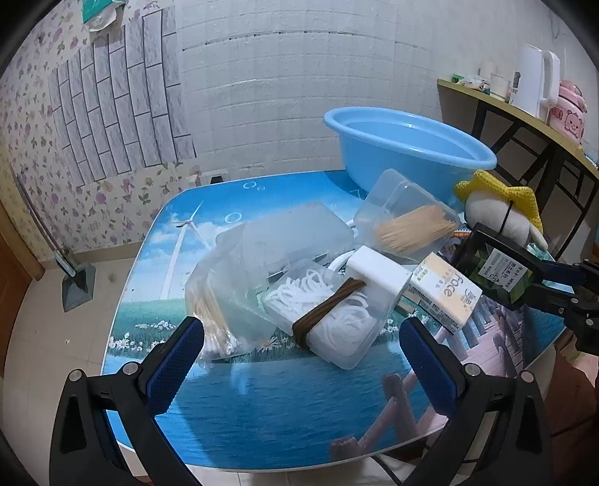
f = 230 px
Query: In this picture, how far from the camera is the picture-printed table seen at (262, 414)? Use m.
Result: 0.116 m
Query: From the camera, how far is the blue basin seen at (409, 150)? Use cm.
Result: 18.7 cm
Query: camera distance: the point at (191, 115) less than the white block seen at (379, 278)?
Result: No
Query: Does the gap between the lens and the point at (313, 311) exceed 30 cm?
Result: No
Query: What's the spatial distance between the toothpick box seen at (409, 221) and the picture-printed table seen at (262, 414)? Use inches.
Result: 6.9 in
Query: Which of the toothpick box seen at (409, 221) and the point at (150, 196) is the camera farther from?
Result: The point at (150, 196)
